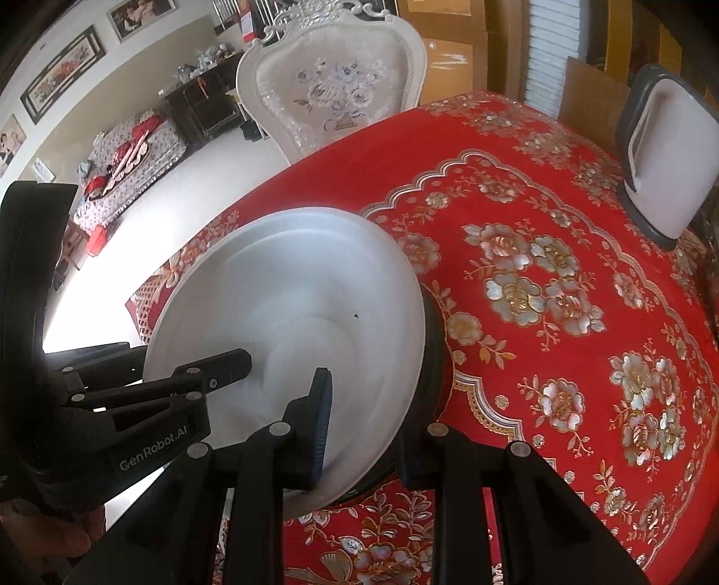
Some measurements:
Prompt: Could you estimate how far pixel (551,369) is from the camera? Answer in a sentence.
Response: Looking through the camera, pixel (551,369) is about 18.6 centimeters away.

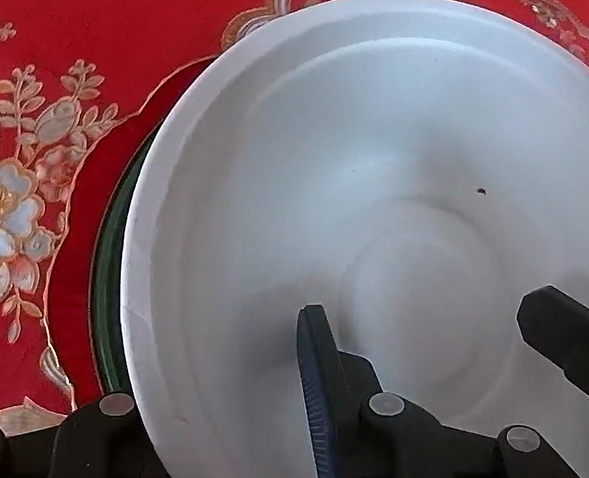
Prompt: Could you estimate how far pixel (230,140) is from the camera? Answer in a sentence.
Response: Looking through the camera, pixel (230,140) is about 9.8 centimeters away.

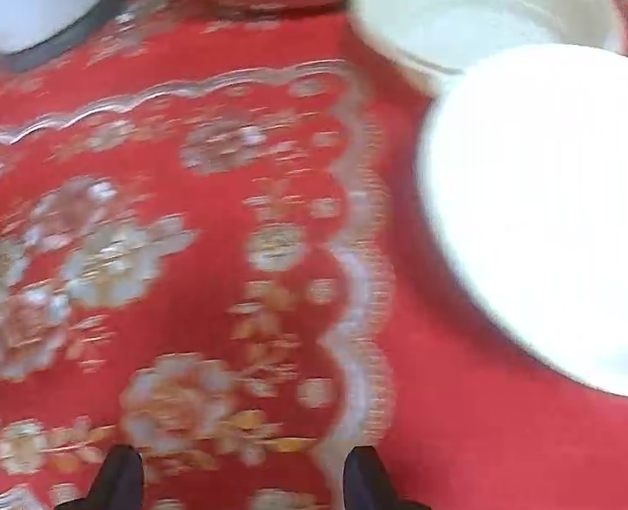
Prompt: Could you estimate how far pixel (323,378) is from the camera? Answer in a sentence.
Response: Looking through the camera, pixel (323,378) is about 19.9 centimeters away.

